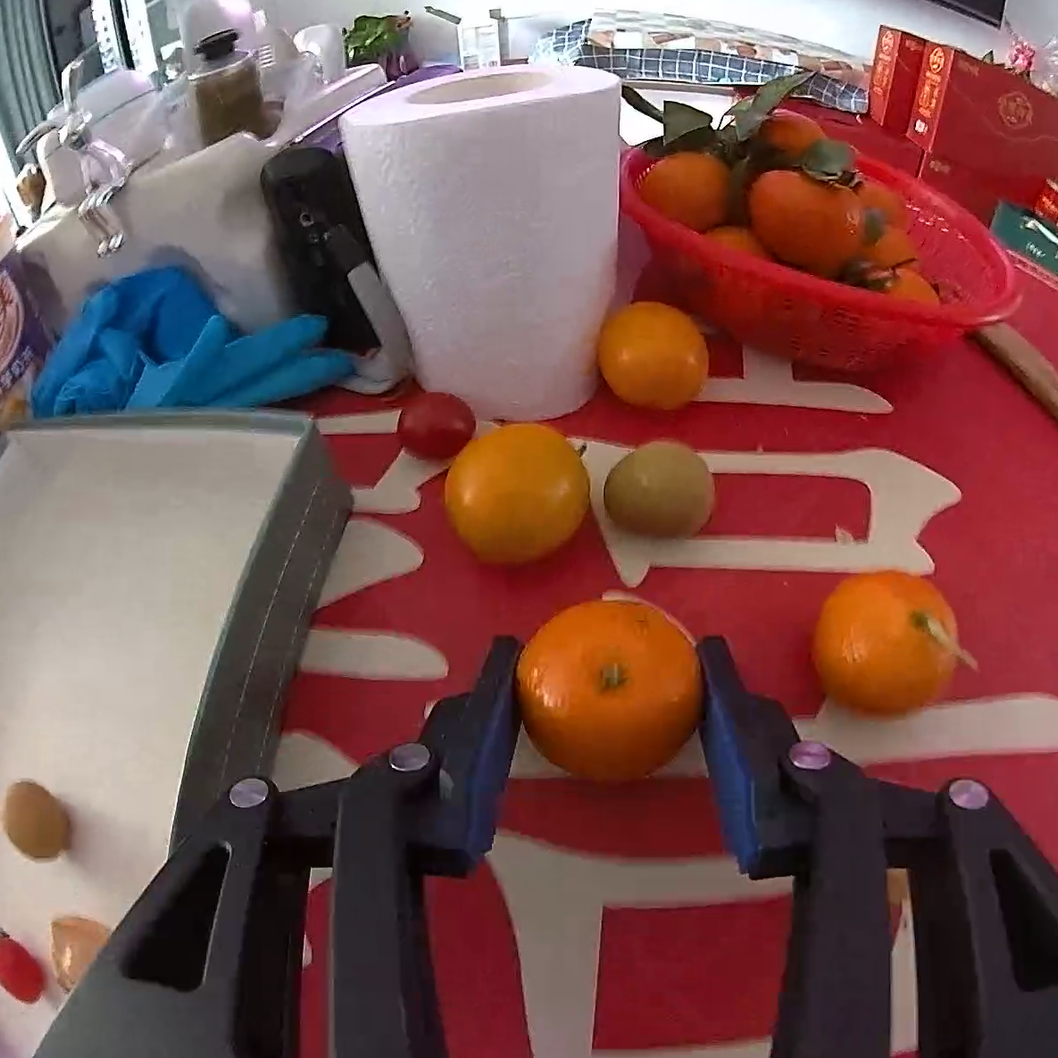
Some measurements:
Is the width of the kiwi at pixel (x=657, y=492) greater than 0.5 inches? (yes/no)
yes
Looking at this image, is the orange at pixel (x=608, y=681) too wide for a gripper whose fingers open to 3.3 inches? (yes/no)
no
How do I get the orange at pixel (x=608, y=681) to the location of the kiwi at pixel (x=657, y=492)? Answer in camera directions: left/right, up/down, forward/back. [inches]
right: 0.5 inches, up: 1.4 inches, forward: 1.5 inches
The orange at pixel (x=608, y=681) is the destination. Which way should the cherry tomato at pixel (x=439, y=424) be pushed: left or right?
right
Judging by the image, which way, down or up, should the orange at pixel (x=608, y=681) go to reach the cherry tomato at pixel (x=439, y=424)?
up
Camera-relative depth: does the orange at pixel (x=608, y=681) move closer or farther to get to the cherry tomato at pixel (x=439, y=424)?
farther
